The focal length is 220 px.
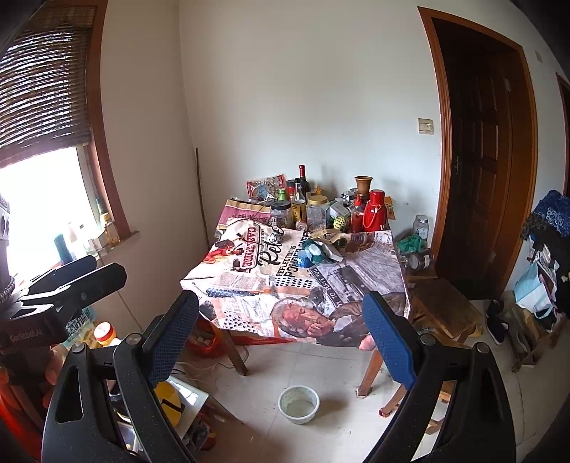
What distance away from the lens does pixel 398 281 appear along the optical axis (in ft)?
1.974

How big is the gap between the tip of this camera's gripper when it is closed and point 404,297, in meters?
0.553

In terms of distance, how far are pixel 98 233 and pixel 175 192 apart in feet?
1.851

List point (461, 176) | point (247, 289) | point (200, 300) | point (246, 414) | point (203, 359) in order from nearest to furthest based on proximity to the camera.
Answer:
point (247, 289)
point (200, 300)
point (246, 414)
point (203, 359)
point (461, 176)

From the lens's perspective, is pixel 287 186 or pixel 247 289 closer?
pixel 247 289

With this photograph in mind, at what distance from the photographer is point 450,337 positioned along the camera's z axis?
614 mm

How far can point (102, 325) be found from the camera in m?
0.544

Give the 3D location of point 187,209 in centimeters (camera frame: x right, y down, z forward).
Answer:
(-58.5, -16.8, 132.9)

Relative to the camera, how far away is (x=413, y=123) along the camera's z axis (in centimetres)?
86.9

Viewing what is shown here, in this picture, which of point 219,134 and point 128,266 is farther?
point 219,134

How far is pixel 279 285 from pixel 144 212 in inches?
32.44

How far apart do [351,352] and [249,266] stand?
2.787 ft

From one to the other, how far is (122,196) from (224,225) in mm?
546

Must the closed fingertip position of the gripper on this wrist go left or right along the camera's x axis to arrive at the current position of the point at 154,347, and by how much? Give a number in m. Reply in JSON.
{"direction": "left", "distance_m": 0.049}

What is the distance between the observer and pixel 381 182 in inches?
42.72

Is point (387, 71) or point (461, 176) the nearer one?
point (387, 71)

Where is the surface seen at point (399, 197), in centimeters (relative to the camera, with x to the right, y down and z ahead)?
(68.1, -21.2, 108.4)

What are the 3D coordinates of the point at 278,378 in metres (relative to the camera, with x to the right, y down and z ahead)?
(-0.002, 0.792, 1.035)

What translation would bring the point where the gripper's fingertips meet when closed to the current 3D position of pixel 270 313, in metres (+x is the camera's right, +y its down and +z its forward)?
(-0.024, 0.206, 0.522)

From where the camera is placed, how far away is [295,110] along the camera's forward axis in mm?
1047

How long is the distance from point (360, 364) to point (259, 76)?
1735mm

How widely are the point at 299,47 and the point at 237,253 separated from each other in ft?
3.709

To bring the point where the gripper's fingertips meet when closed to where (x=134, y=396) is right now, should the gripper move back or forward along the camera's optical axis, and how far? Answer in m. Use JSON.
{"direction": "back", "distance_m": 0.087}

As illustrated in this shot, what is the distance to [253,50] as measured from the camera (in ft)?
3.029

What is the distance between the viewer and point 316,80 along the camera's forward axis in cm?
93.4

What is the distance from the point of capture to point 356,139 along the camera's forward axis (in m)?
1.024

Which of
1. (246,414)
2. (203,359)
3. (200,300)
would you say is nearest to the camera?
(200,300)
